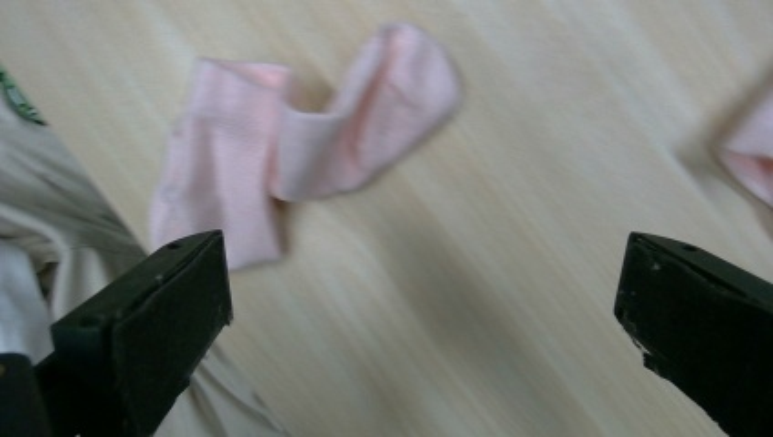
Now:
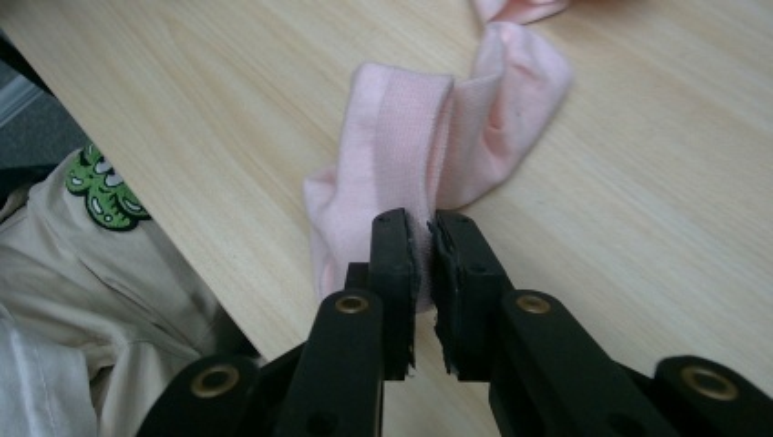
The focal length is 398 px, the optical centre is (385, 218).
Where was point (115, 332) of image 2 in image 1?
[55, 236]
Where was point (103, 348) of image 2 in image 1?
[46, 246]
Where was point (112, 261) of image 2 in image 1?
[45, 156]
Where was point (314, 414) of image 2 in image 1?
on the gripper
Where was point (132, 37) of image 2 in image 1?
out of view
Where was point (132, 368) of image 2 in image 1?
[75, 269]
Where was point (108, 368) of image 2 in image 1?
[54, 264]
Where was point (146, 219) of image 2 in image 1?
hidden
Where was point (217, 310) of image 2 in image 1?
hidden
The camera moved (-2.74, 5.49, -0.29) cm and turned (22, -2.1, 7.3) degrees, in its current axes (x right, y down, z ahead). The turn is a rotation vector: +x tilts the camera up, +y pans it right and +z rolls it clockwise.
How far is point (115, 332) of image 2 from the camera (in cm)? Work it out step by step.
Match in image 1: (55, 236)
Lens distortion: small
With the camera's turn undone = (55, 236) rotated by (-22, 2.1, -7.3) degrees = (57, 444)
Disparity in y = 444 - 332 = 112 px
Pixels from centre = 444 - 218 = 226 px
Depth = (focal length * move down - pixels from centre * move ahead) / disparity = (398 * 5.49 - 226 * (-0.29)) / 112 = (2185.02 - (-65.54)) / 112 = 2250.56 / 112 = 20.1 cm
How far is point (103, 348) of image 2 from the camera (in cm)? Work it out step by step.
Match in image 1: (46, 246)
Lens distortion: small
With the camera's turn undone = (46, 246) rotated by (-22, 2.1, -7.3) degrees = (45, 457)
Disparity in y = 457 - 348 = 109 px
Pixels from centre = 457 - 218 = 239 px
Depth = (focal length * move down - pixels from centre * move ahead) / disparity = (398 * 5.49 - 239 * (-0.29)) / 109 = (2185.02 - (-69.31)) / 109 = 2254.33 / 109 = 20.7 cm
